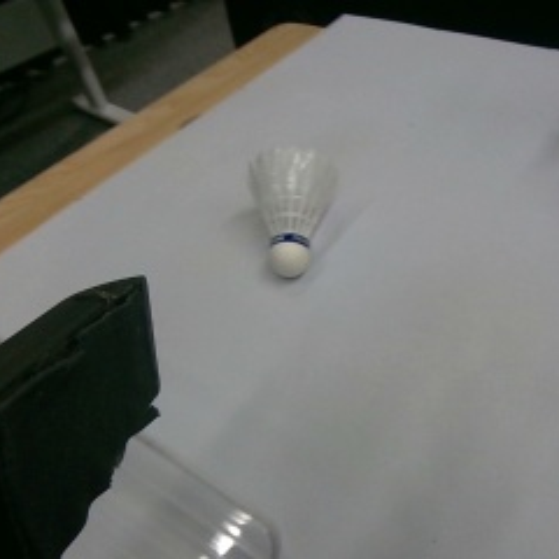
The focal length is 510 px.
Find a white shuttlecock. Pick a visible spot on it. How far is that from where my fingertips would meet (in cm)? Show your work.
Where the fingertips would meet: pixel (399, 313), depth ≈ 11.4 cm
White shuttlecock: pixel (292, 175), depth ≈ 33.1 cm
Forward = object depth − fingertip depth = 33.1 − 11.4 = 21.7 cm
Right of the fingertips ≈ -5.2 cm
Down from the fingertips ≈ -7.6 cm
Total distance = √(forward² + right² + down²) = √(21.7² + (-5.2)² + (-7.6)²) = 23.6 cm
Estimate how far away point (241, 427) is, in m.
0.263
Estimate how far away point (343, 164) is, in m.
0.411
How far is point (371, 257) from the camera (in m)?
0.340
